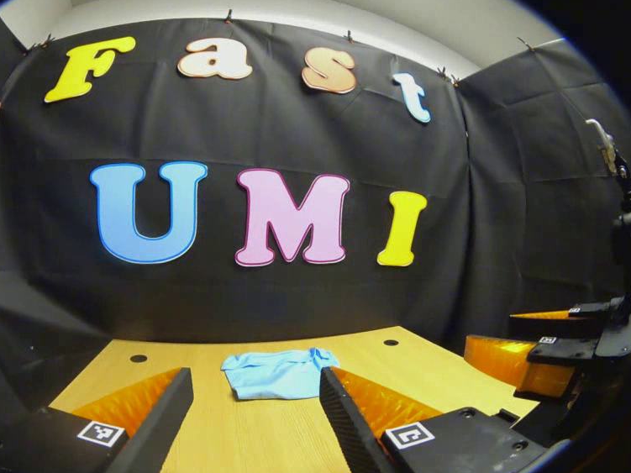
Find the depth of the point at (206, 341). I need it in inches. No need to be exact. Around 30 inches
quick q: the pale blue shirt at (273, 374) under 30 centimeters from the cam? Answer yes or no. No
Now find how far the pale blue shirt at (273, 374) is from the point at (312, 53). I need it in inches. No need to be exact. Around 48 inches
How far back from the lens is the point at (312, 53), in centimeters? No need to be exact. Around 81 centimeters
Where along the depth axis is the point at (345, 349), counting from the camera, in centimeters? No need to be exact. Around 81 centimeters
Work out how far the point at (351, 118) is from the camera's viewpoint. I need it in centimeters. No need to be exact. Around 87 centimeters
